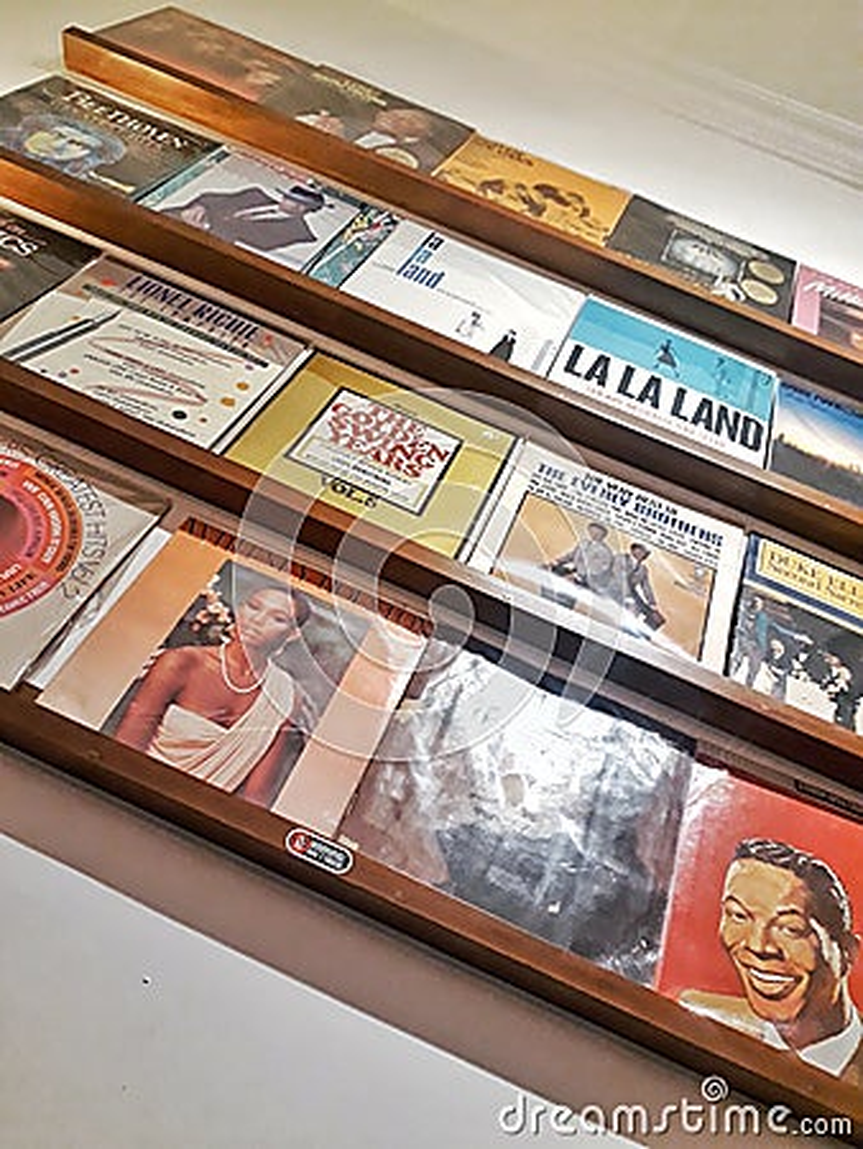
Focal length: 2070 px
The true length of the yellow album cover at [379, 453], not its pixel size, is 30 cm.
The camera is separated from the blue sky album artwork at [670, 379] by 281 cm.
Side to side, the width of the glossy album sleeve at [243, 677] is about 33 cm.
The estimated length of the blue sky album artwork at [670, 379] is 30 cm.
